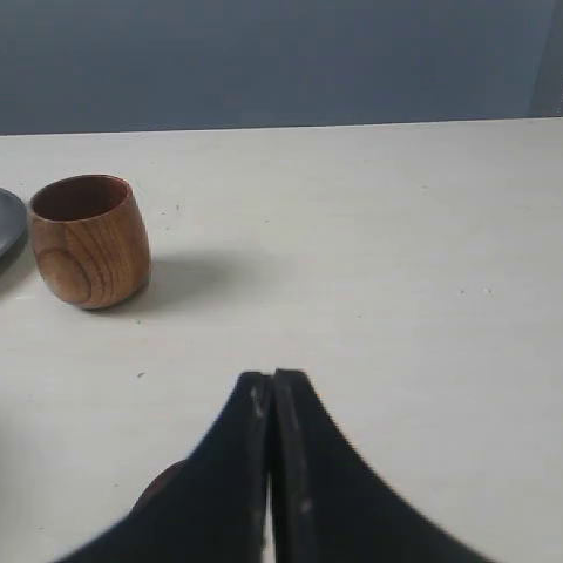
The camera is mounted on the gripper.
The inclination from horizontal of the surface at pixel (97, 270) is 88 deg.
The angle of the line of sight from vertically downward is 52 deg.
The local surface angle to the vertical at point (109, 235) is 11 deg.
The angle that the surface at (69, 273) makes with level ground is 89 deg.
